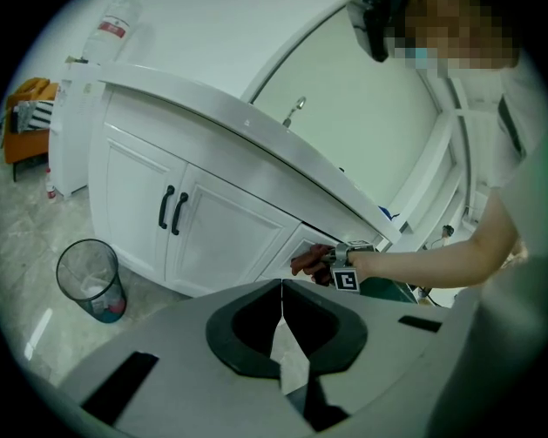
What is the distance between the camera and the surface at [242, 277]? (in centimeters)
39.7 centimeters

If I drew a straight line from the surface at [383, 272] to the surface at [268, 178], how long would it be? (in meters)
0.319 meters

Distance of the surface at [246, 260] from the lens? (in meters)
0.364 meters

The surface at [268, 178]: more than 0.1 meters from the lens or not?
yep

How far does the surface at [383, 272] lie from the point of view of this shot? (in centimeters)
22.1 centimeters

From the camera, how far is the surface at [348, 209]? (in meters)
0.317 meters

